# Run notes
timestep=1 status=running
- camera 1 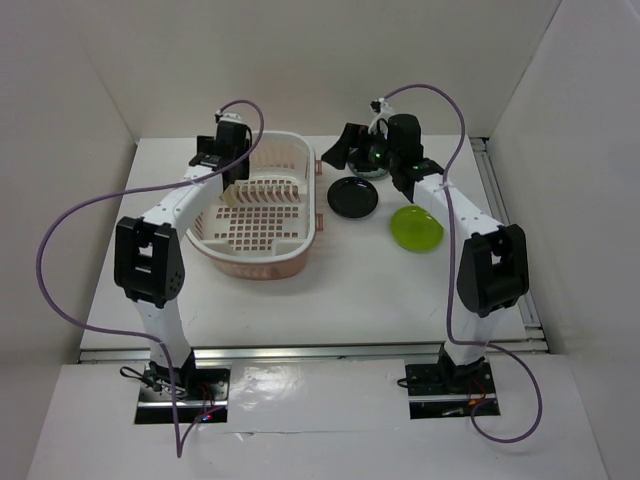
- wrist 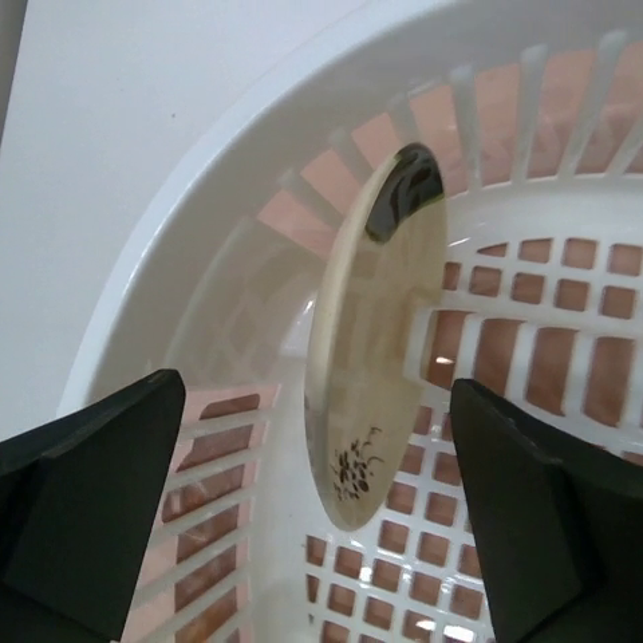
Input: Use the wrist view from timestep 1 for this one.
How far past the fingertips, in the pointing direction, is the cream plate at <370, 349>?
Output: 39 mm.
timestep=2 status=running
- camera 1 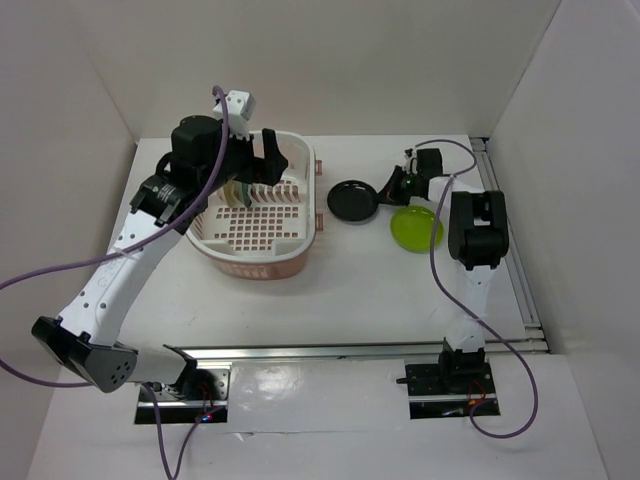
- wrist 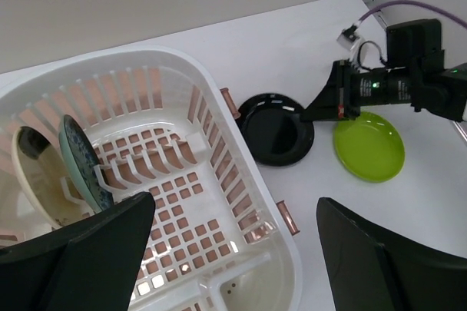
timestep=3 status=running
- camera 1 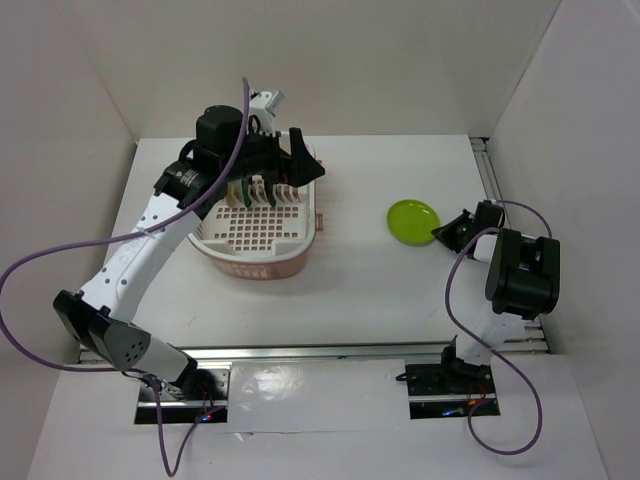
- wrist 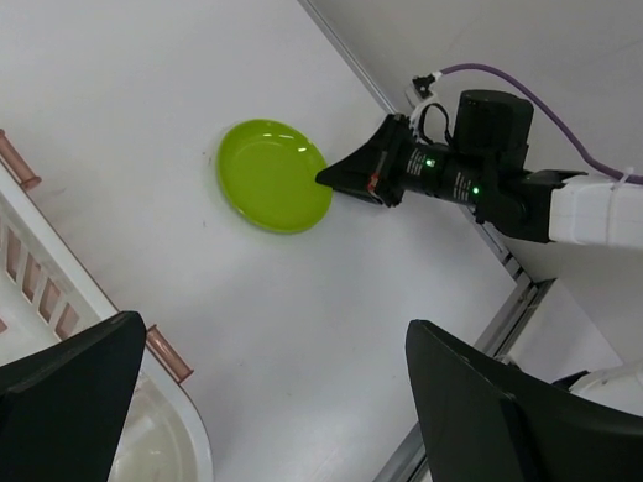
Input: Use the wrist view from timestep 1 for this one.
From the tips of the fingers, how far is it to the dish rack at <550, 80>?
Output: 126 mm.
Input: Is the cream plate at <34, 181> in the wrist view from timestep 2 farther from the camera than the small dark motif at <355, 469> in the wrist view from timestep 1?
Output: Yes.
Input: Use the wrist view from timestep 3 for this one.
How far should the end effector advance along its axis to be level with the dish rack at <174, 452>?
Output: 33 mm.
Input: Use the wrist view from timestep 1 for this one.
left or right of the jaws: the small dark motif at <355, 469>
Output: Right.
